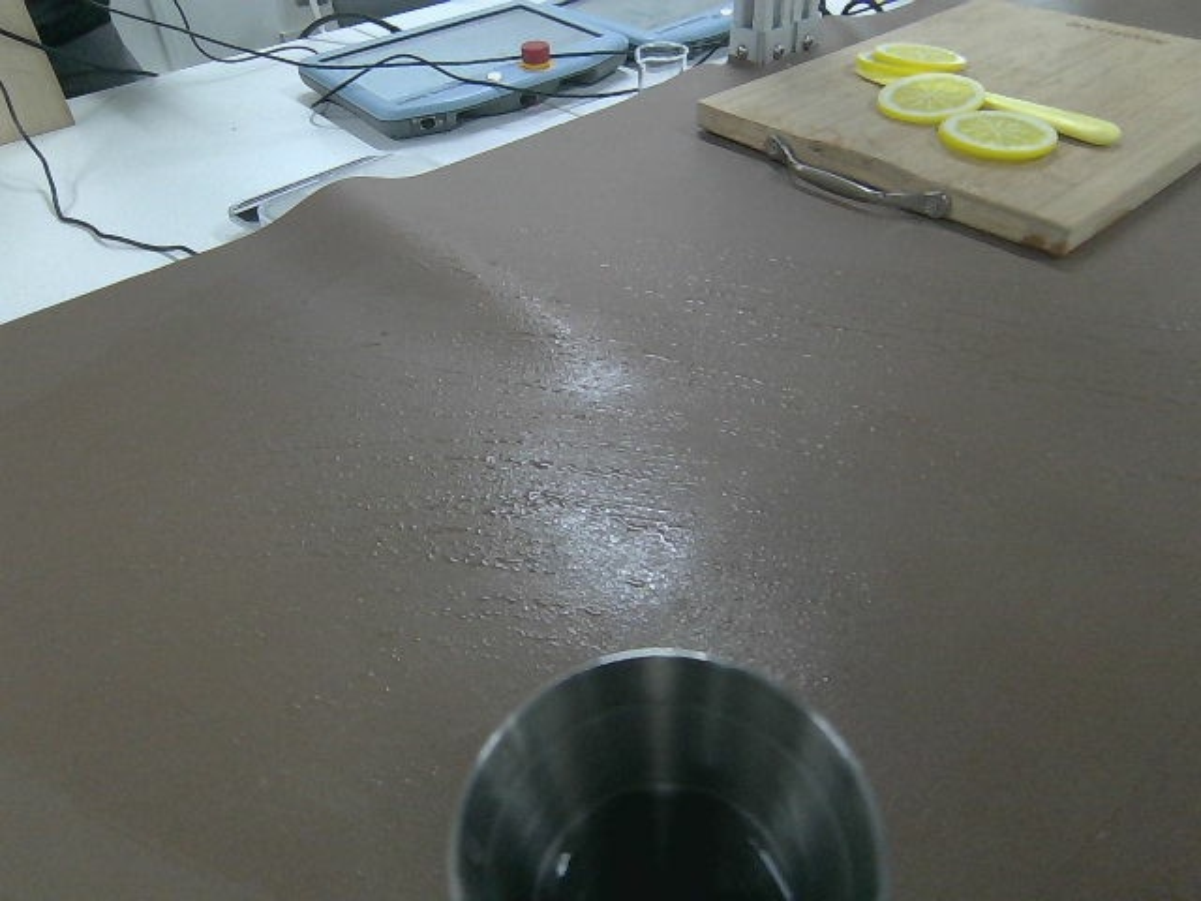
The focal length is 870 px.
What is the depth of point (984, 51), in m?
0.589
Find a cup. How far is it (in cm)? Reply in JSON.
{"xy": [665, 778], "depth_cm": 13.1}
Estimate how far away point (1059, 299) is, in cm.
38.3
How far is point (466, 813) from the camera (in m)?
0.100
